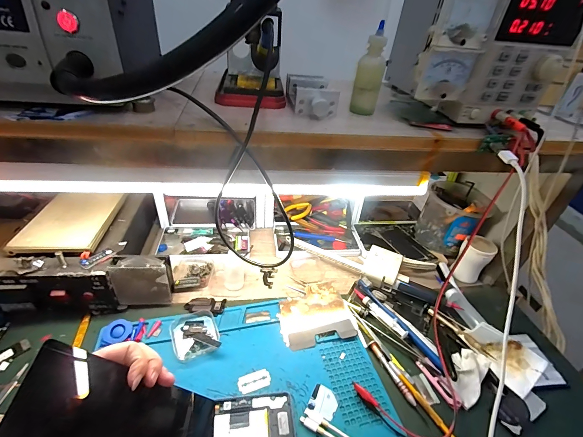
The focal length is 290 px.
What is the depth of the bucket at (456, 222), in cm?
62.4
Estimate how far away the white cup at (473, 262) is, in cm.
56.5
